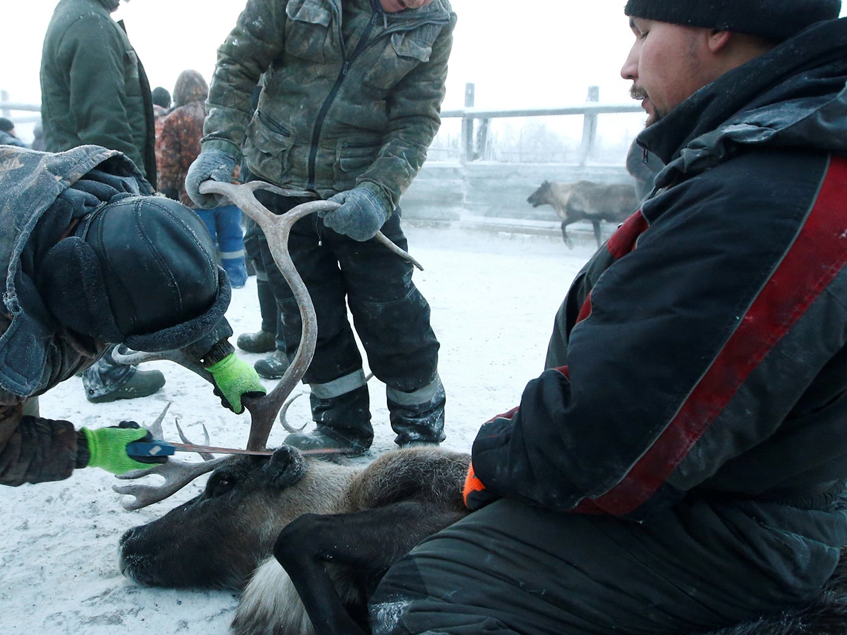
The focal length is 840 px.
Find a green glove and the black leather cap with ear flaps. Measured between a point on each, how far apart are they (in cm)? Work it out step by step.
Green glove: at (118, 448), depth: about 159.9 cm
Black leather cap with ear flaps: at (138, 275), depth: about 122.0 cm
Difference in the image plane: about 34.1 cm
Depth difference = 159.9 - 122.0 = 37.9 cm
Distance = sqrt(difference in the image plane^2 + depth difference^2) = sqrt(34.1^2 + 37.9^2) = 51.0 cm
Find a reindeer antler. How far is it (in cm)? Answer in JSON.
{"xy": [295, 367], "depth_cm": 174.0}
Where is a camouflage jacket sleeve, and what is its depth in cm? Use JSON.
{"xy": [246, 58], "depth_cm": 200.8}
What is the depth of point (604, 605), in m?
1.10
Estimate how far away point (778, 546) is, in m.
1.06
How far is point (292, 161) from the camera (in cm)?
207.2
